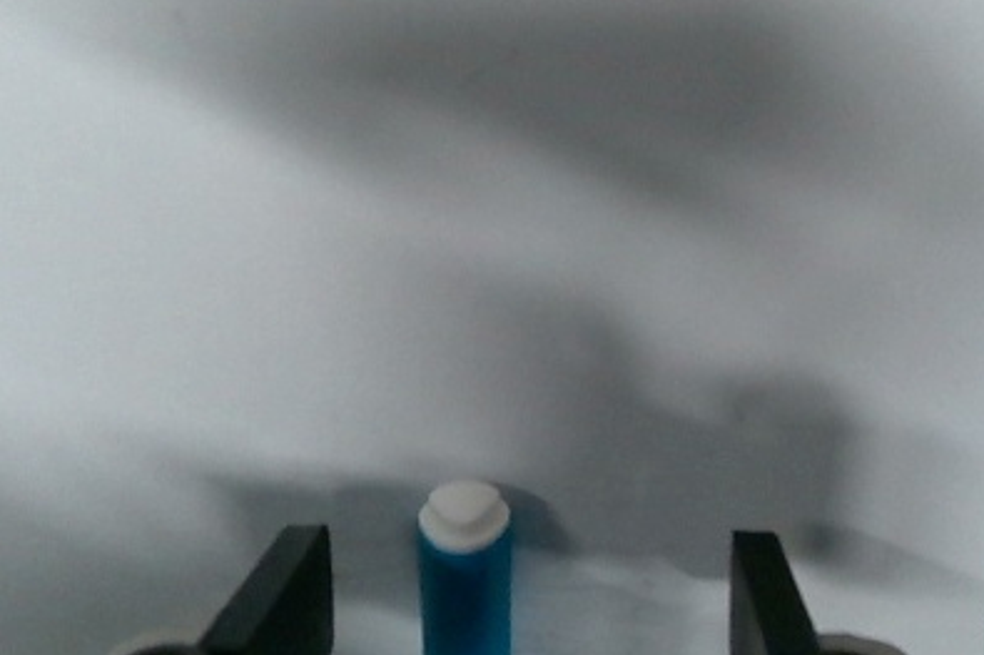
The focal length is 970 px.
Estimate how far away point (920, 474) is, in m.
0.166
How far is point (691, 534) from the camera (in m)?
0.170
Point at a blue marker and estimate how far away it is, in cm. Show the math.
Pixel: (464, 521)
Endpoints: (424, 650), (509, 650)
Size in the image = 509 - 424 = 85 px
Physical size: about 1.4 cm
Distance from the camera = focal length * physical size / size in the image = 970 * 1.4 / 85 = 16.0 cm
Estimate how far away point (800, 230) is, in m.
0.152
